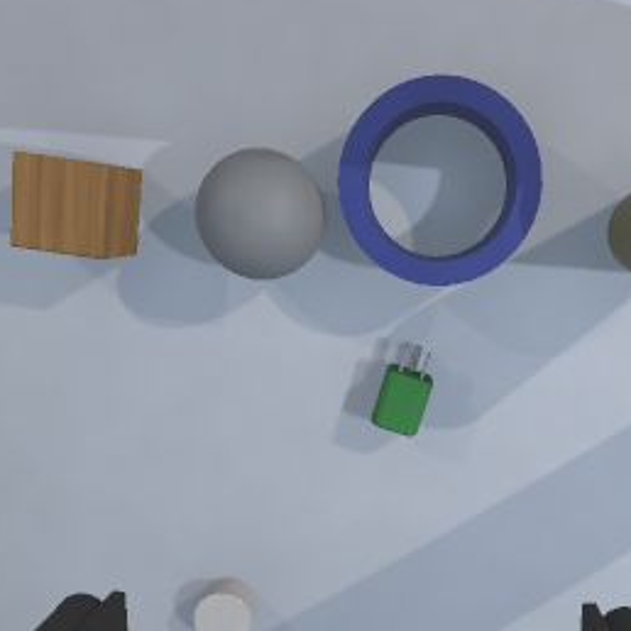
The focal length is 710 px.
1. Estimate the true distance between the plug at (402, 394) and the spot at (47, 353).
Roughly 0.214 m in a straight line.
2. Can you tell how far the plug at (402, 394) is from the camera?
0.391 m from the camera.
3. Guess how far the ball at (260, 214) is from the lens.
The ball at (260, 214) sits about 0.349 m away.
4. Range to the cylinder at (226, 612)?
The cylinder at (226, 612) sits about 0.432 m away.
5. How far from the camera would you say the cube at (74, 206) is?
The cube at (74, 206) sits about 0.382 m away.
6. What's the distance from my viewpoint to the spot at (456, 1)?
The camera is 0.385 m from the spot at (456, 1).
